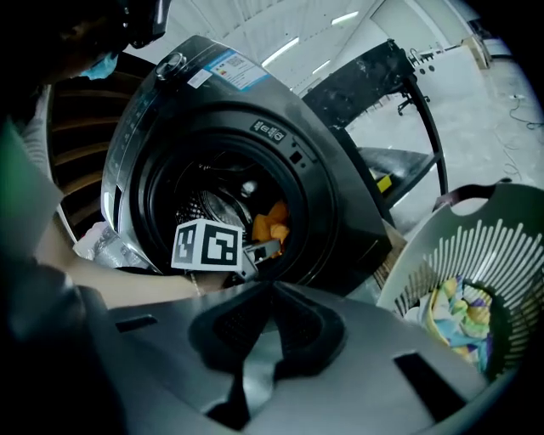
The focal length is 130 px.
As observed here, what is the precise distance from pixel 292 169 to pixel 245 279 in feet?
0.654

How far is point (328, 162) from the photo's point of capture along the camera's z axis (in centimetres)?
21.4

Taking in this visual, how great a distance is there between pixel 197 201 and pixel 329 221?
640 mm

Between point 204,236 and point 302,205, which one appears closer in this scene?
point 204,236

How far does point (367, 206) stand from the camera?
10.33 inches

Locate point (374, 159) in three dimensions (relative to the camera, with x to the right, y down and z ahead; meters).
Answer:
(0.653, -0.386, 0.664)

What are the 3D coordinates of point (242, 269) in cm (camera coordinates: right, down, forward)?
(-4.5, 7.4, 17.6)

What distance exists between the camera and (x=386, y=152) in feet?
1.966

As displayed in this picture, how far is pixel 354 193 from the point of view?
246 millimetres

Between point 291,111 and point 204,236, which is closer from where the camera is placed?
point 204,236

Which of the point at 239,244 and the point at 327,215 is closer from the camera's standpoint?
the point at 239,244

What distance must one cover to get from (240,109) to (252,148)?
0.229 feet

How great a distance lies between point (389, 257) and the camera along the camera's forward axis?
346mm

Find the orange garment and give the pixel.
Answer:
[272,222]

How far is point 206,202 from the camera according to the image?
0.656 m

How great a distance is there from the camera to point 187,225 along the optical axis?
15.8 cm

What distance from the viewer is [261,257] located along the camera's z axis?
0.227 m

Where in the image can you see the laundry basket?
(477,246)

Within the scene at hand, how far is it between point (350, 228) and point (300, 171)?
0.586ft
